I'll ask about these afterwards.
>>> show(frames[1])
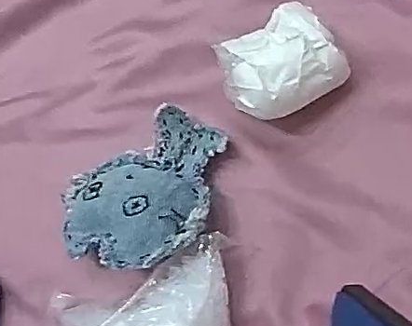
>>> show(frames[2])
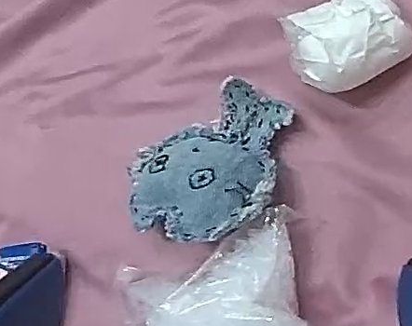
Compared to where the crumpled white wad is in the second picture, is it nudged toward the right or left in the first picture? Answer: Left.
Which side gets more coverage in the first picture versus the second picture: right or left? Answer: Right.
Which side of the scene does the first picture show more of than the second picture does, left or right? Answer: Right.
